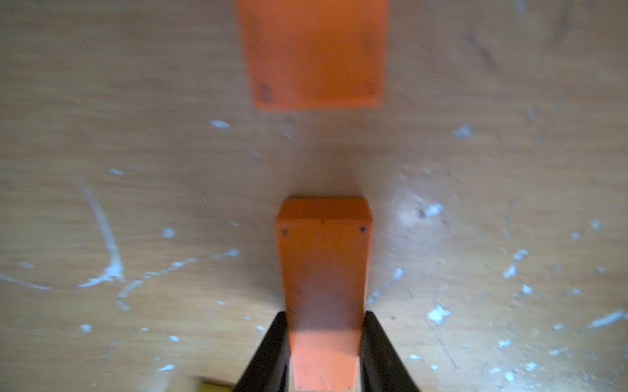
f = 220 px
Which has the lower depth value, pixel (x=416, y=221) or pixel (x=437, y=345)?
Pixel (x=416, y=221).

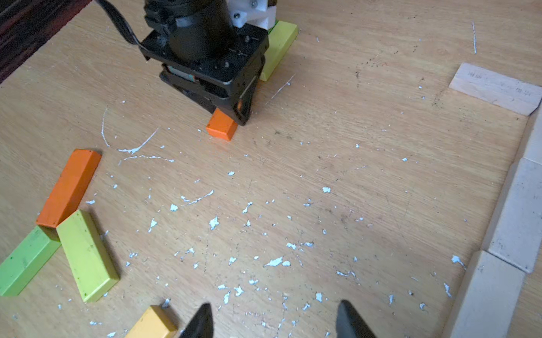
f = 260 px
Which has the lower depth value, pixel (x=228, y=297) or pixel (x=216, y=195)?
Pixel (x=228, y=297).

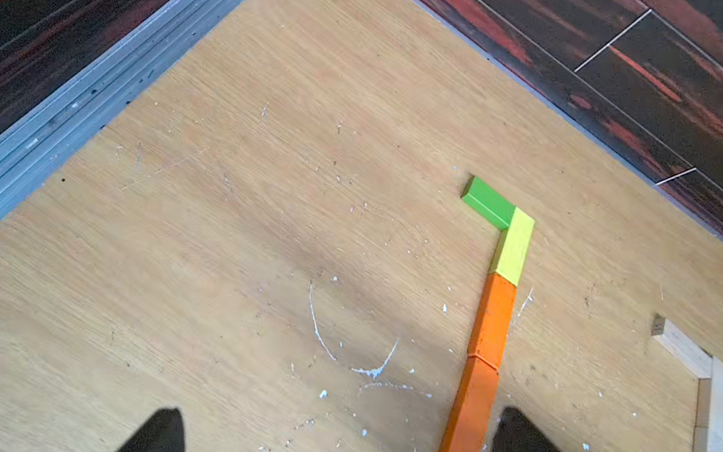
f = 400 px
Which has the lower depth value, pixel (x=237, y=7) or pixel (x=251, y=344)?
Pixel (x=251, y=344).

